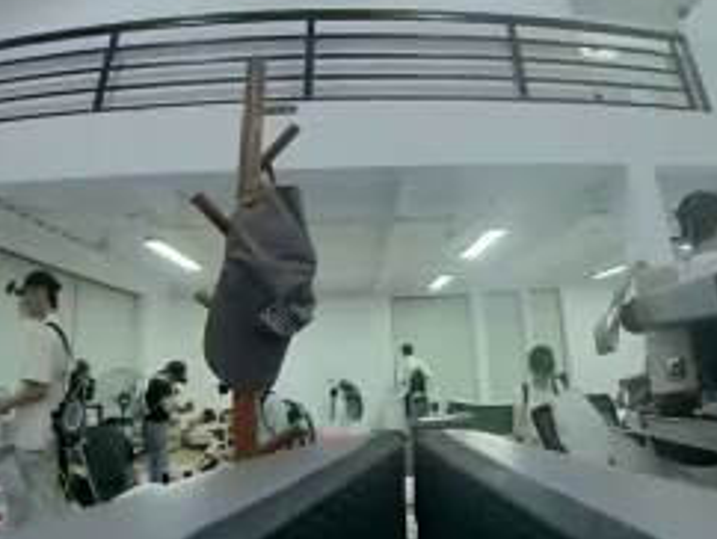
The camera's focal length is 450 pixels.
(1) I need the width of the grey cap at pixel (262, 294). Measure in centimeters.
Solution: 11.4
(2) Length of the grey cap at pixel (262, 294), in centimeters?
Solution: 25.6
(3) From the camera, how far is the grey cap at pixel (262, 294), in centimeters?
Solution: 49.8
